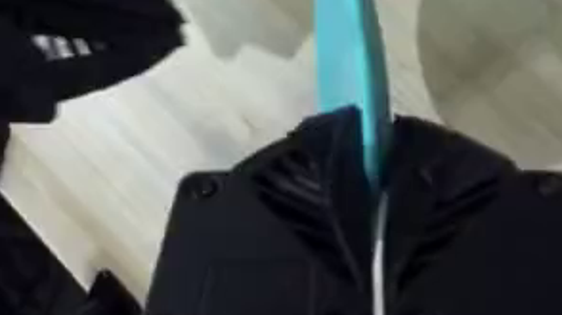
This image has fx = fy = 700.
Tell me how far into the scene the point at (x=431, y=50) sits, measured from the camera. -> I'd estimate 325 mm.
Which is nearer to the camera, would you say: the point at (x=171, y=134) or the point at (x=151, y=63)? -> The point at (x=151, y=63) is in front.
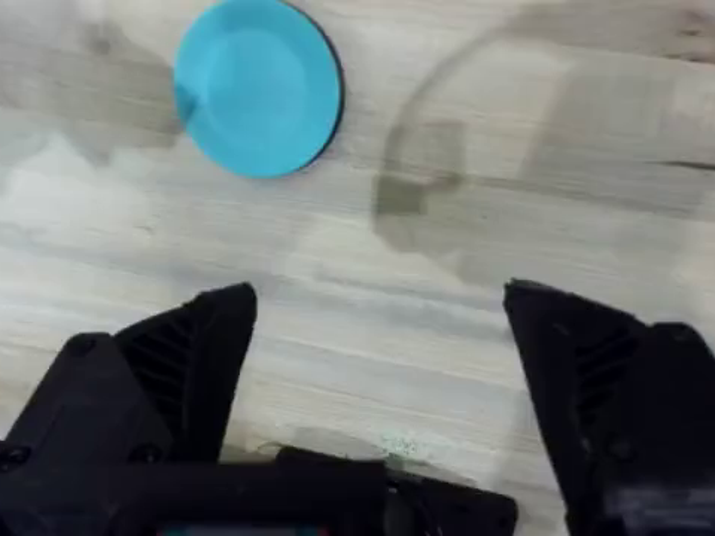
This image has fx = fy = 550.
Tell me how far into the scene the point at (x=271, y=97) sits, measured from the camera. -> I'd estimate 362 mm.
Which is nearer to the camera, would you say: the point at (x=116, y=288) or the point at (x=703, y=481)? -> The point at (x=703, y=481) is in front.
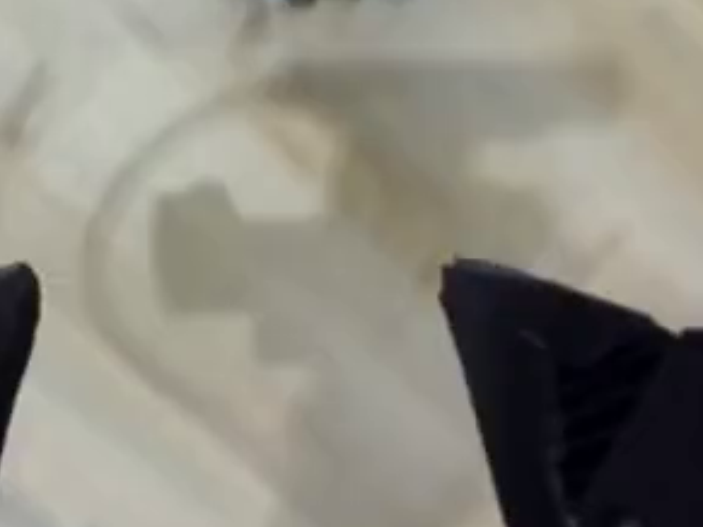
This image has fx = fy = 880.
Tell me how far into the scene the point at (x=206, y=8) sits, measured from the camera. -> I'd estimate 421 mm.
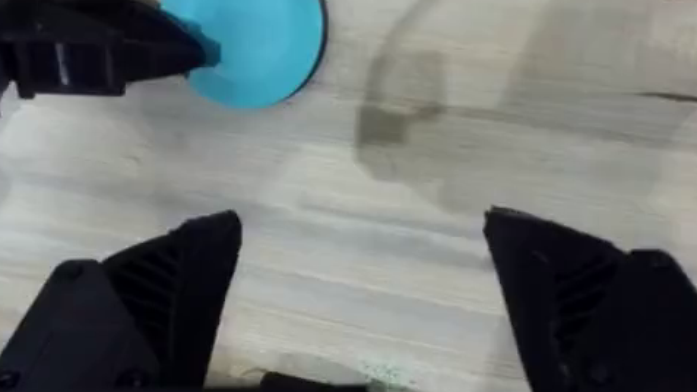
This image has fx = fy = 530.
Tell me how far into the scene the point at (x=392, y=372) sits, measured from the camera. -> I'd estimate 437 mm.
